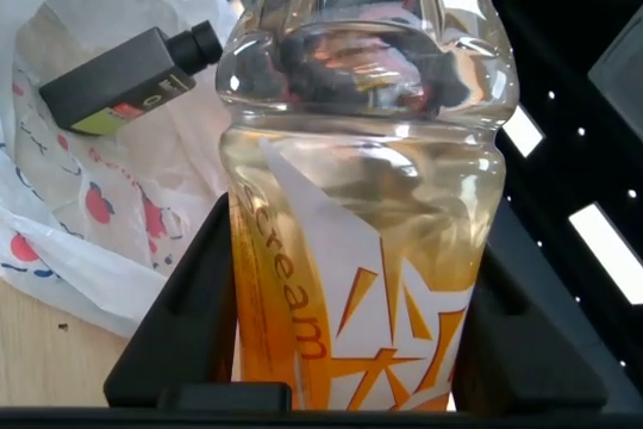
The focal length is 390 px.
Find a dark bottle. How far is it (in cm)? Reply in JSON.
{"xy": [129, 78], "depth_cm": 29.9}
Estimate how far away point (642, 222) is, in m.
2.816
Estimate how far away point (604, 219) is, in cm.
305.2
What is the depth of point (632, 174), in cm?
274.6
